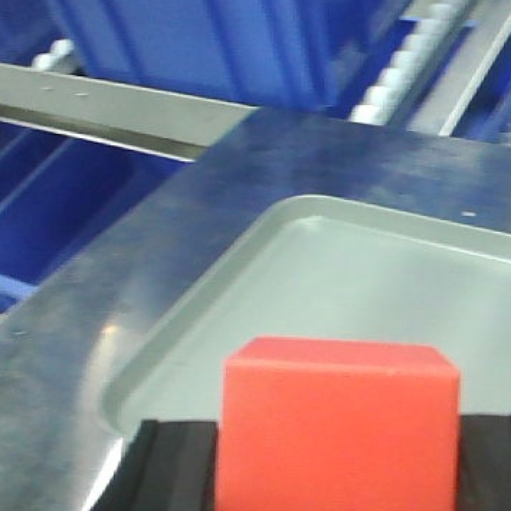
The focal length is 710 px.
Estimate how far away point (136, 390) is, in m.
0.45
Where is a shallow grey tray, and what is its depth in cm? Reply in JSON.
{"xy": [507, 310], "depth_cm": 44.6}
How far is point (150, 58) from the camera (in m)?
0.73
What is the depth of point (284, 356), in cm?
10.2
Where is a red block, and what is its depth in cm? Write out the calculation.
Position in the image: (337, 471)
Edge pixels: (216, 465), (457, 477)
Span in the image = sqrt((457 - 216)**2 + (477 - 465)**2) = 241 px
True span ~ 3.4 cm
Distance = focal length * true span / span in the image = 710 * 3.4 / 241 = 10.0 cm
